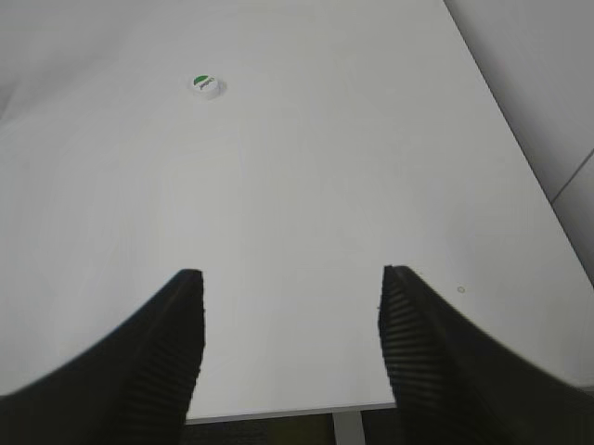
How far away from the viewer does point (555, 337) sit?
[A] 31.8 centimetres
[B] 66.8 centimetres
[A]
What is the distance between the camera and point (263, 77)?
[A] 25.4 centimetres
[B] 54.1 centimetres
[B]
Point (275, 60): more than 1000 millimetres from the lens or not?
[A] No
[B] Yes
[A]
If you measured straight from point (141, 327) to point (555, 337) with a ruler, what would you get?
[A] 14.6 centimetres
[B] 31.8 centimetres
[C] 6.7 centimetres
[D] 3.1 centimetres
[B]
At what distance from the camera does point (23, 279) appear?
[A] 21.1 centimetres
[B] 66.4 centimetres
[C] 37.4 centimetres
[C]
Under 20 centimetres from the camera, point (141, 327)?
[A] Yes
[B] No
[A]
